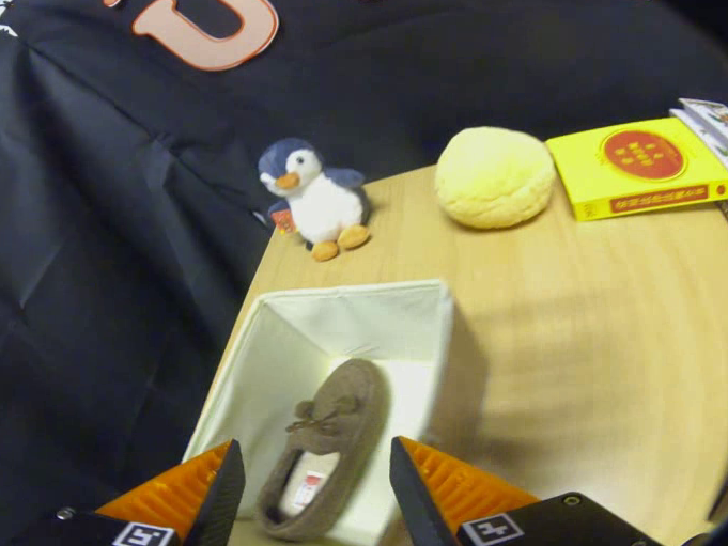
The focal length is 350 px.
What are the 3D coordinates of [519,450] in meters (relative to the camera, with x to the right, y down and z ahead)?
(0.162, 0.193, 0.281)

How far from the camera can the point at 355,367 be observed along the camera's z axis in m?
0.370

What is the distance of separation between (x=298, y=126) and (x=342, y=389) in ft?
2.173

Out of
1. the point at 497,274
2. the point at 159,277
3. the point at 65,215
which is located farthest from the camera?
the point at 159,277

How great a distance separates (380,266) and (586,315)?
318 mm

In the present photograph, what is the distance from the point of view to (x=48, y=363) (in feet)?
1.692

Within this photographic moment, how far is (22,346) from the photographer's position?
0.470 metres

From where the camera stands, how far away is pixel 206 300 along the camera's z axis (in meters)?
0.974

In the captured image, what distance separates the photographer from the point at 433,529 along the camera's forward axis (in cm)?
7.2

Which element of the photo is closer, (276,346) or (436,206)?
(276,346)

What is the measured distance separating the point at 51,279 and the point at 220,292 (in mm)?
503

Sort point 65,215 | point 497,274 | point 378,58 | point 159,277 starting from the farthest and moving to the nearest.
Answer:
point 159,277 → point 65,215 → point 378,58 → point 497,274

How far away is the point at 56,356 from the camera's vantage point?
21.19 inches

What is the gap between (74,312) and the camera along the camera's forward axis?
2.007 ft

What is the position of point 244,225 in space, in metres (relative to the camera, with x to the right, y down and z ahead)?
(-0.354, -0.167, 1.001)

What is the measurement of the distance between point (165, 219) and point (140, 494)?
95.4 cm

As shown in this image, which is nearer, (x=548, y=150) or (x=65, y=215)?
(x=548, y=150)

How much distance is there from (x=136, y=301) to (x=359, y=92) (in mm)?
793

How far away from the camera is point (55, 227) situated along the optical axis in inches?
23.73

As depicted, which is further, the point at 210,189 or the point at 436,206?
the point at 210,189

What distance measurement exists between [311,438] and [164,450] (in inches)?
27.36

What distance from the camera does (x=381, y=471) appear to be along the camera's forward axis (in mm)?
312

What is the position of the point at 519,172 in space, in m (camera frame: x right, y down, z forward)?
(0.198, -0.146, 0.396)
